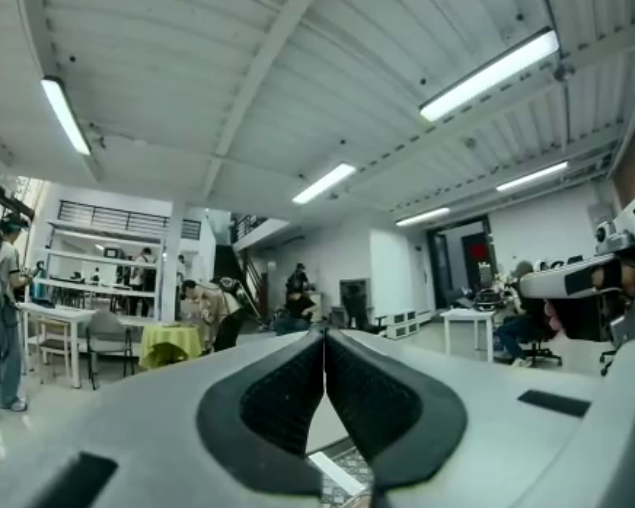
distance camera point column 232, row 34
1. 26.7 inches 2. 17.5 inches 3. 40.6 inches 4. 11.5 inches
3.
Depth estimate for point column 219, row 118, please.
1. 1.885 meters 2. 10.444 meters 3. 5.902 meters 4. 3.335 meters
1.
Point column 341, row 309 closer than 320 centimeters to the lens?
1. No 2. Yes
1.
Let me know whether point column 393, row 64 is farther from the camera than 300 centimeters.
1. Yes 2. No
2.
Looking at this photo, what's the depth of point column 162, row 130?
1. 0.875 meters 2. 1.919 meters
2.
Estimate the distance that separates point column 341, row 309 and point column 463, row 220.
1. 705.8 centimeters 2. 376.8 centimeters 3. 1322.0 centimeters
2.
